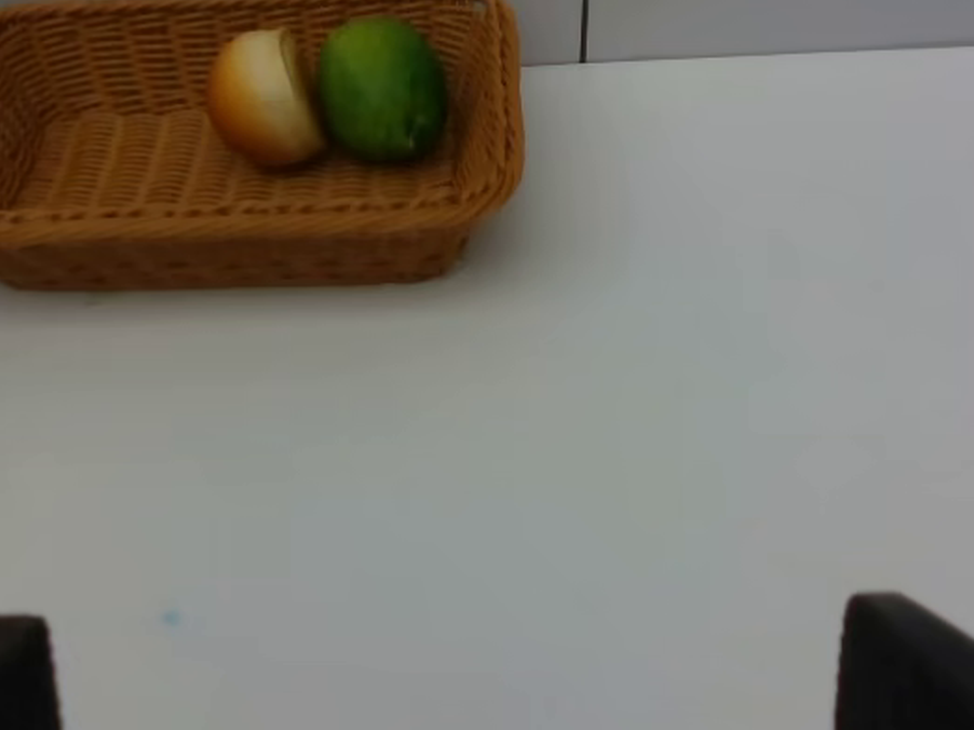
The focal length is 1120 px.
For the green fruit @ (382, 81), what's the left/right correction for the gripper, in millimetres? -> left by 14 millimetres
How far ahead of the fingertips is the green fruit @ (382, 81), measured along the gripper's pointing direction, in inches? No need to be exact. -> 17 inches
